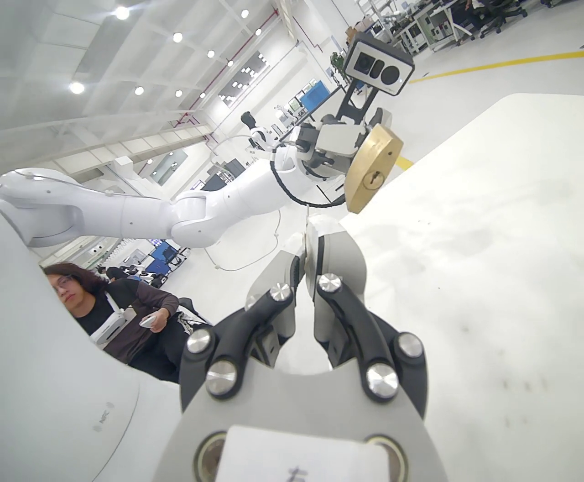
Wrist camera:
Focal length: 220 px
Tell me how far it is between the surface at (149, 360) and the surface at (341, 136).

Approximately 1.46 m.

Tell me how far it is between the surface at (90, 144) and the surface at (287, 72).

Approximately 4.88 m.

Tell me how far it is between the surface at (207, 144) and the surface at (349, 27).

Approximately 4.40 m.

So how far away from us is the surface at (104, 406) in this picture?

Approximately 0.28 m.

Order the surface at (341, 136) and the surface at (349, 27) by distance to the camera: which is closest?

The surface at (341, 136).

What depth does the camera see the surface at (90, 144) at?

Approximately 4.09 m.

